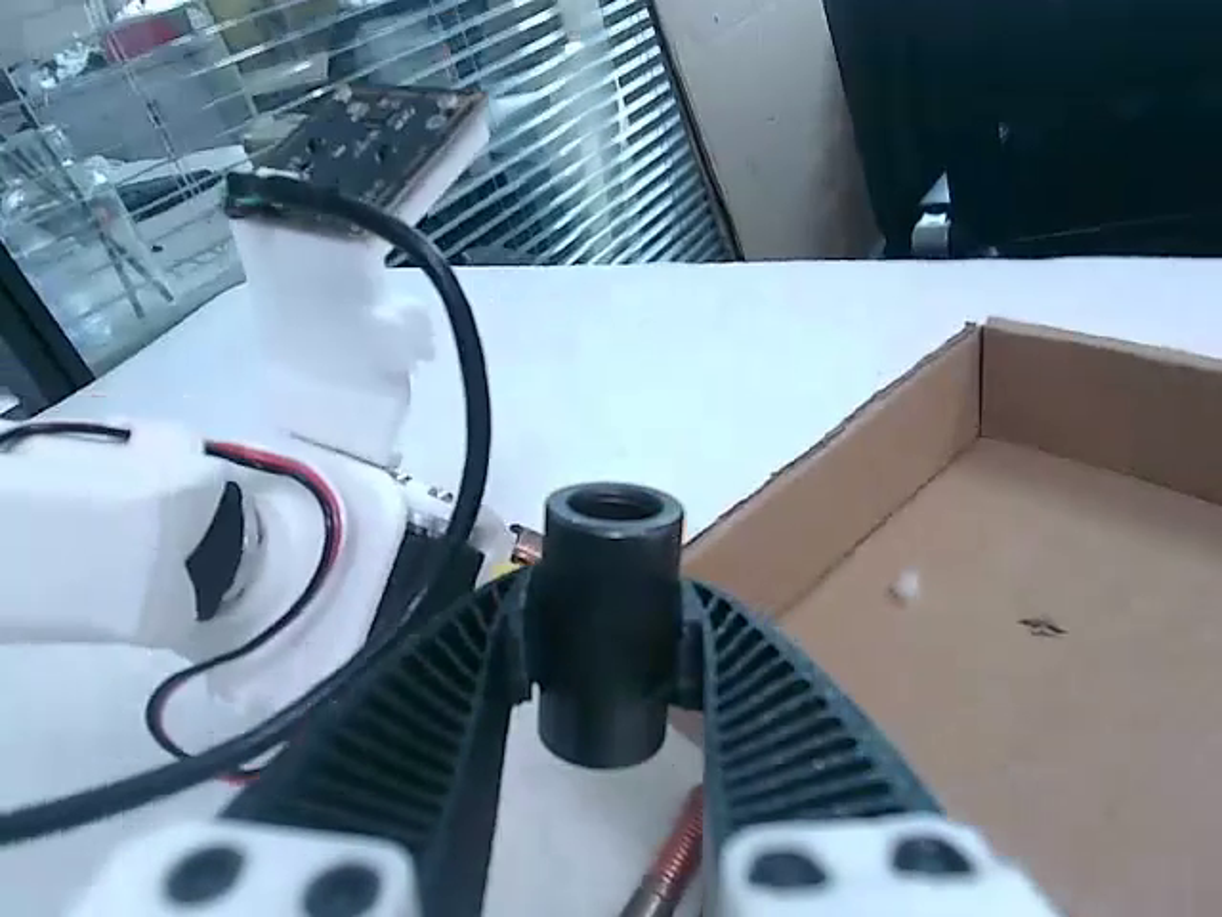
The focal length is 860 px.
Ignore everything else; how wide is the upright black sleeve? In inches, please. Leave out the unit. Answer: 0.9
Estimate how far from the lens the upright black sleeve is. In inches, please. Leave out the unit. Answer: 4.2
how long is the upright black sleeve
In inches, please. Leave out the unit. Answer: 1.5
